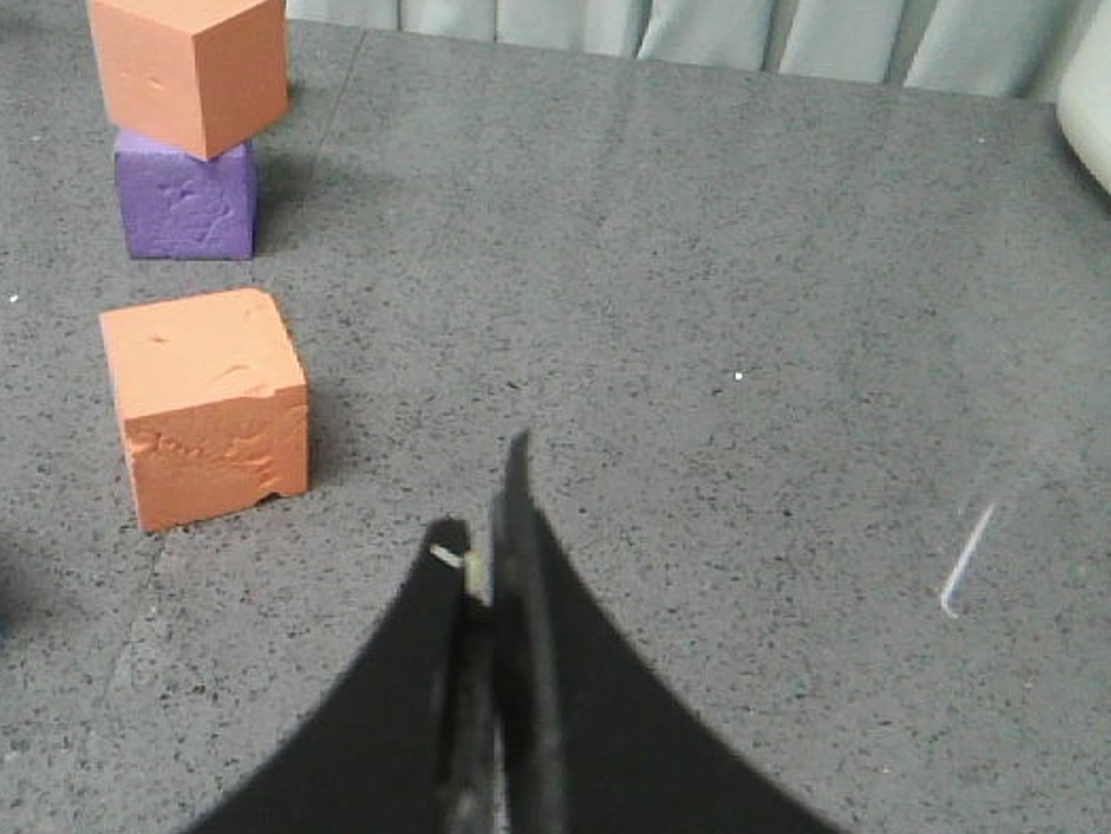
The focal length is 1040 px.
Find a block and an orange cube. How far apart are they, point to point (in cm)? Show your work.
Block: pixel (206, 374), depth ≈ 36.9 cm
Orange cube: pixel (191, 56), depth ≈ 44.4 cm
Gap across the image ≈ 13.2 cm
Depth gap = 44.4 - 36.9 = 7.5 cm
Total distance = √(gap across the image² + depth gap²) = √(13.2² + 7.5²) = 15.2 cm
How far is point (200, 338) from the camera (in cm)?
38.3
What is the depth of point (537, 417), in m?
0.452
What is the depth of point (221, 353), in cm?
37.8
